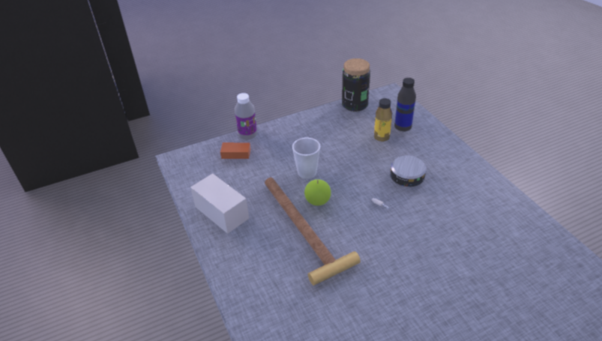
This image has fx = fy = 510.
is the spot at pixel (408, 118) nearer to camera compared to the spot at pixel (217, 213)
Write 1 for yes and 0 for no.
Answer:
0
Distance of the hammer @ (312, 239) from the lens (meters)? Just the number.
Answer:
1.08
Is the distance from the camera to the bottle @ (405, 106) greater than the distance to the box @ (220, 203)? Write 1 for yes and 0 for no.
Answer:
1
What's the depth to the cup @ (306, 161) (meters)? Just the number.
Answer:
1.21
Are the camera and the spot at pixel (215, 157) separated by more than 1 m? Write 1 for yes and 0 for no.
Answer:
1
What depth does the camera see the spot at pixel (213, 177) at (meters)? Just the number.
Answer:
1.17
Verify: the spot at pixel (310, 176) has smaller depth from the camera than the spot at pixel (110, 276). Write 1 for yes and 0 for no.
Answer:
1
